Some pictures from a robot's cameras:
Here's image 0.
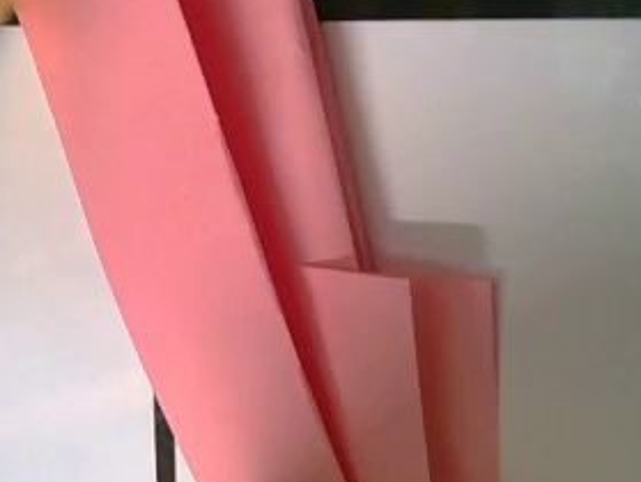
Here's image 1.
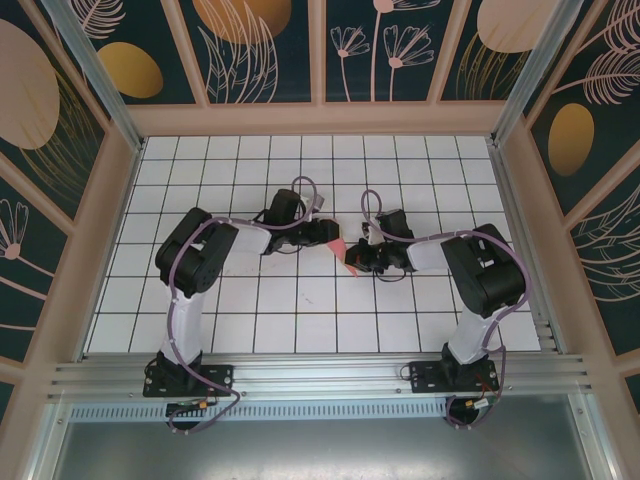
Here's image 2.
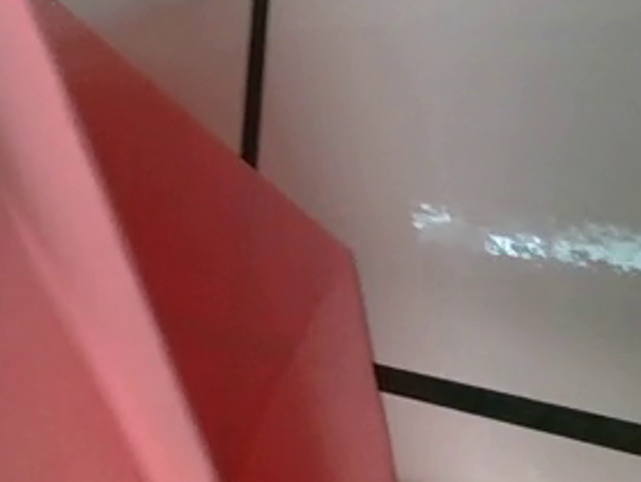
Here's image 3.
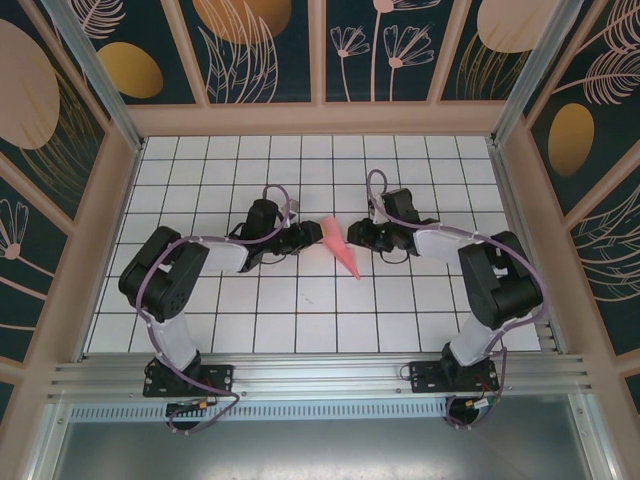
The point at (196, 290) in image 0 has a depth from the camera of 0.091 metres.
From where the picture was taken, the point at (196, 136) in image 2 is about 0.155 metres away.
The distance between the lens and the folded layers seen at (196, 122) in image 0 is 0.085 metres.
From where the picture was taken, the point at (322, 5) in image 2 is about 0.141 metres away.
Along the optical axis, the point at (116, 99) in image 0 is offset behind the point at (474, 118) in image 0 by 0.023 metres.
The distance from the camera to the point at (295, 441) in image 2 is 0.140 metres.
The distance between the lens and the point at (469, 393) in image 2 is 0.128 metres.
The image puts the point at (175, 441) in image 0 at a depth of 0.105 metres.
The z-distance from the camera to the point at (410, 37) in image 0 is 0.073 metres.
